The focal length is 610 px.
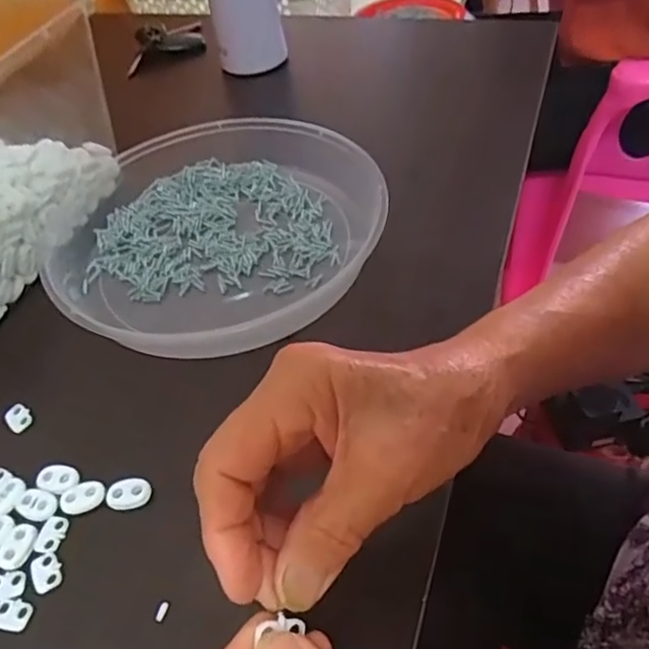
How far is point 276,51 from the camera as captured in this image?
0.65 m

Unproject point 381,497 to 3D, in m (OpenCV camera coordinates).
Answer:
(0.018, 0.056, 0.197)

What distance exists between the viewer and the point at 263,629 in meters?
0.20

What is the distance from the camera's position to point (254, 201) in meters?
0.48

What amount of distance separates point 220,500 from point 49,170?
0.35 meters

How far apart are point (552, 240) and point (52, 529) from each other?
3.434ft

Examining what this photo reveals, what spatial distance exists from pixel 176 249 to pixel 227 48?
30.3 cm

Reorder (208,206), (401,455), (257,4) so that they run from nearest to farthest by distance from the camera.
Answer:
1. (401,455)
2. (208,206)
3. (257,4)

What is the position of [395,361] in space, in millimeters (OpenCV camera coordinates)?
(25, 13, 215)

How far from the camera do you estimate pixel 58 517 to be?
0.32 m

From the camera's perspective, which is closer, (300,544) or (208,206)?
(300,544)

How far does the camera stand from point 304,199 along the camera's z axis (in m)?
0.47

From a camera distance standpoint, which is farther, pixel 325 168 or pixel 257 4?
pixel 257 4

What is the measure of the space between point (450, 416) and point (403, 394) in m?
0.02

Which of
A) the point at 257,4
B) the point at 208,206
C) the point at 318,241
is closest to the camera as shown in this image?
the point at 318,241

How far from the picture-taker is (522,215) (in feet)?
3.70

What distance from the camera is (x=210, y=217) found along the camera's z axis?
0.47 meters

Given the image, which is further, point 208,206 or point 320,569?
point 208,206

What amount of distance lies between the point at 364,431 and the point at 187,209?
33.3cm

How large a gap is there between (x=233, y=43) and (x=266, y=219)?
0.28 m

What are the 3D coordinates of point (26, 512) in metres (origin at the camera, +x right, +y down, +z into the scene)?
(-0.154, 0.097, 0.316)

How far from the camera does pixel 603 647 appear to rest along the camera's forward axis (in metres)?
0.34

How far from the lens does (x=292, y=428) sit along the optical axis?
198 mm
